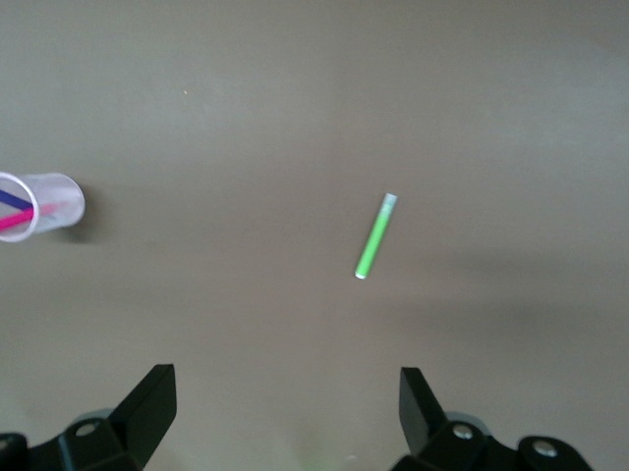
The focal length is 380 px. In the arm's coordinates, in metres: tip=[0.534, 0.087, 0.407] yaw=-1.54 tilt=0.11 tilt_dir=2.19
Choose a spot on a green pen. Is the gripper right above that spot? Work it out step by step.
Green pen: at (380, 223)
Going straight down, the gripper lands at: (331, 229)
Offset right in the picture ≈ 0.071 m
Offset up in the picture ≈ 0.011 m
Picture right, in the arm's axes = (cos(yaw), sin(yaw)) = (cos(-1.54), sin(-1.54)) = (0.031, -1.000)
Picture up, in the arm's axes = (-sin(yaw), cos(yaw)) = (1.000, 0.031)
Move = offset right × picture right + offset up × picture up = 0.071 × (0.031, -1.000) + 0.011 × (1.000, 0.031) = (0.013, -0.071) m
New position = tip + move = (0.534, 0.087) + (0.013, -0.071) = (0.547, 0.016) m
Distance to move = √(0.013² + (-0.071)²) = 0.072 m
Lined up (within 0.02 m)? 0.072 ≥ 0.02, so no
